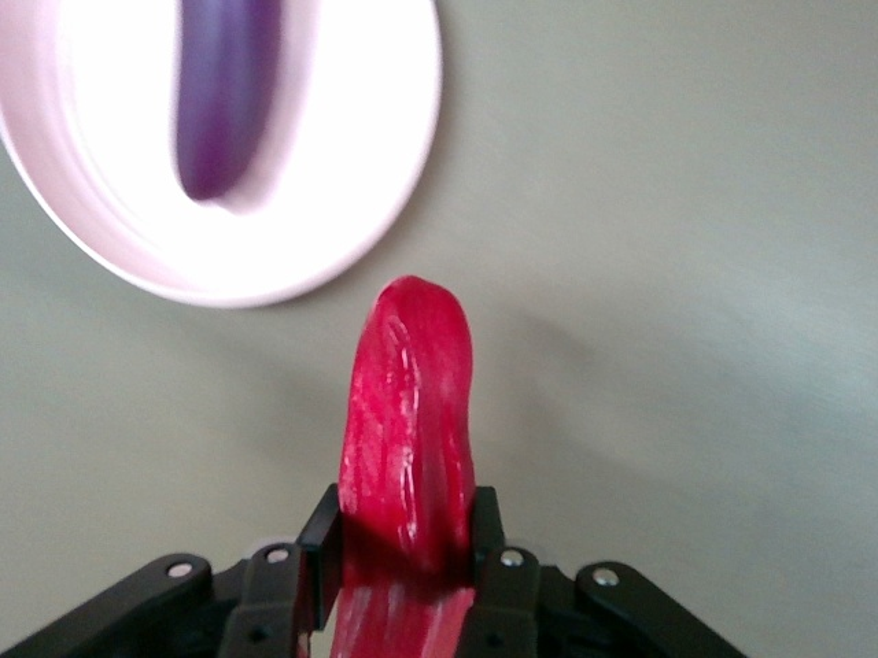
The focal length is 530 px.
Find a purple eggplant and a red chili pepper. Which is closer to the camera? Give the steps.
Purple eggplant: at (229, 54), depth: about 19.7 cm
Red chili pepper: at (406, 479), depth: about 12.6 cm
Compare the depths: 12.6 < 19.7
Answer: red chili pepper
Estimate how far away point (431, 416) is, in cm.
12.9
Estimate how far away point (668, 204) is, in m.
0.235
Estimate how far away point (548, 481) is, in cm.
26.8
